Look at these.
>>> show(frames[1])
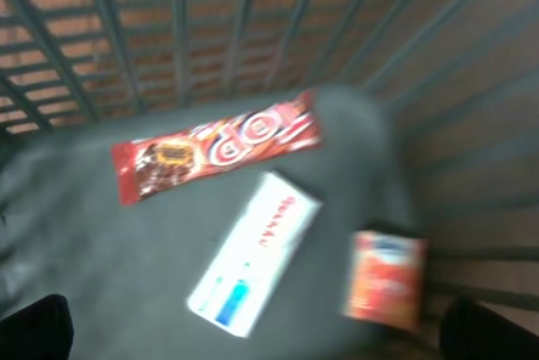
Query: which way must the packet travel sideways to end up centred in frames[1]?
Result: right
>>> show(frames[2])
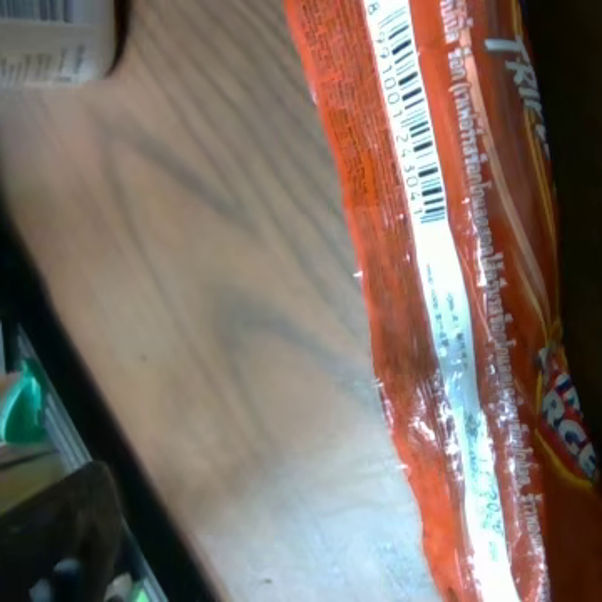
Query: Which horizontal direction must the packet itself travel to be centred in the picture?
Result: left
